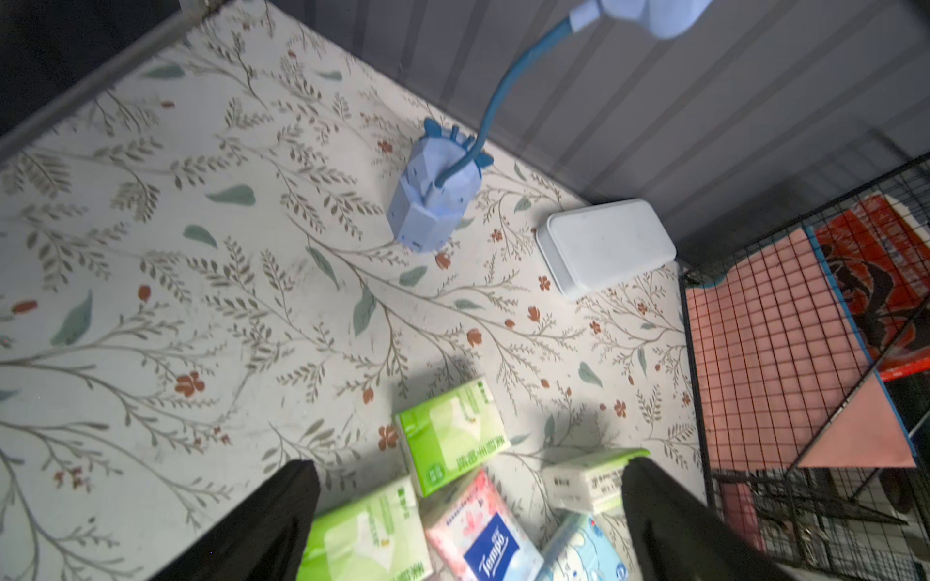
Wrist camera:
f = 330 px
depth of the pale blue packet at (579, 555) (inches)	9.1
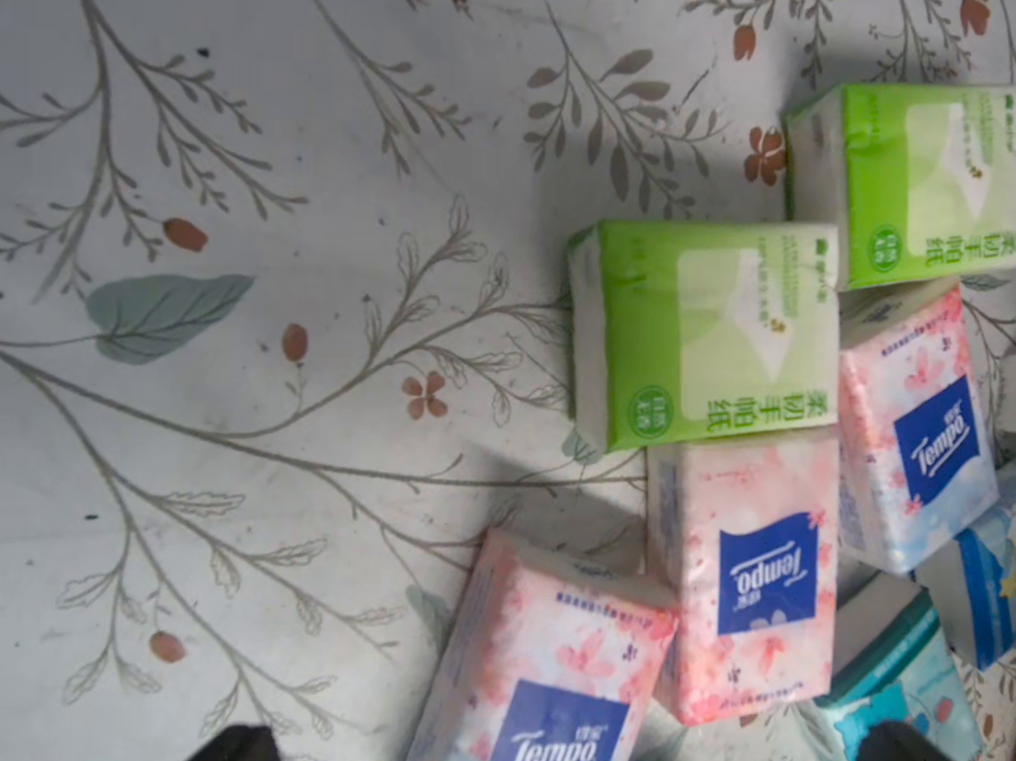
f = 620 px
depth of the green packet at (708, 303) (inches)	6.1
